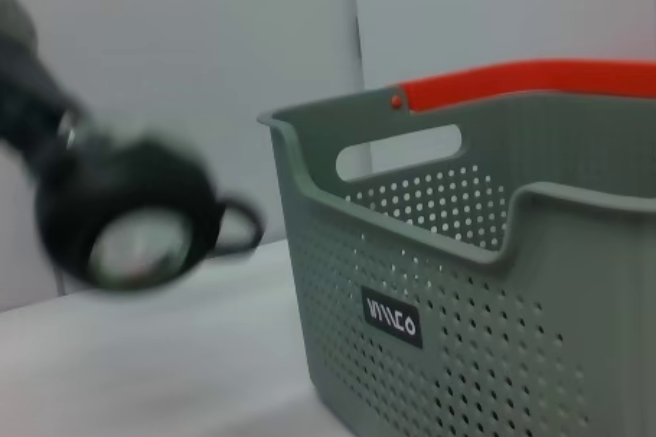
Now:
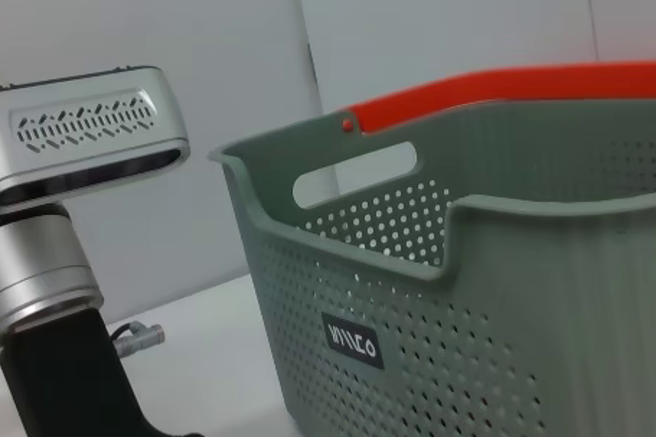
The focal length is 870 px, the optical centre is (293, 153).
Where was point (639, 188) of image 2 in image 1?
out of view
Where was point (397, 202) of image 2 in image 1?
[437, 184]
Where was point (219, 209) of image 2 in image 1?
[253, 175]
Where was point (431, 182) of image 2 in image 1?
[474, 167]
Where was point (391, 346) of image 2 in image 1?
[433, 326]
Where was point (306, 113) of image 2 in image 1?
[351, 87]
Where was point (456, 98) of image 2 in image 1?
[508, 85]
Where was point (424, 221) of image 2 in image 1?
[462, 206]
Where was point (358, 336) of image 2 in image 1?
[398, 313]
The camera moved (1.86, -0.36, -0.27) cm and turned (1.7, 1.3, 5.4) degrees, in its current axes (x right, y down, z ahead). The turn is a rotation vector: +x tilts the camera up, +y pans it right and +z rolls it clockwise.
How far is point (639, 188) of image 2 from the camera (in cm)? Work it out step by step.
Match in image 1: out of view, so can't triangulate
Estimated depth ≈ 59.9 cm
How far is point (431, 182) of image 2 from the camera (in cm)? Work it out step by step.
Match in image 1: (474, 167)
Lens distortion: small
Corrected for the turn = (474, 167) rotated by (-1.7, -1.3, -5.4) degrees = (455, 177)
Shift in x = 455 - 431 = 24 px
Pixels from centre = 455 - 293 = 162 px
Depth = (focal length · move right - pixels from centre · move ahead) / shift = (870 · 1.86 - 162 · (-0.27)) / 24 = (1618.2 - (-43.74)) / 24 = 1661.94 / 24 = 69.2 cm
